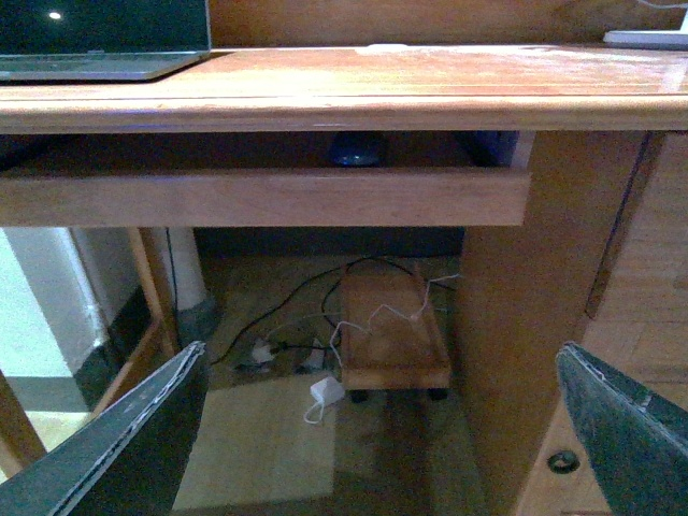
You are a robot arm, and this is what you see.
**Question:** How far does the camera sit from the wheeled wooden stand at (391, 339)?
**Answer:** Close to 107.6 cm.

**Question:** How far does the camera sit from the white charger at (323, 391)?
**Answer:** Close to 102.5 cm.

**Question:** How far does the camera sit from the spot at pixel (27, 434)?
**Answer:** Close to 67.4 cm.

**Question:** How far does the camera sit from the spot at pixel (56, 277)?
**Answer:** Close to 85.9 cm.

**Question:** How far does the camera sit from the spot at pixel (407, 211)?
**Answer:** Close to 36.8 cm.

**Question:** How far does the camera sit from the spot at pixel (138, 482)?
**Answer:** Close to 7.3 cm.

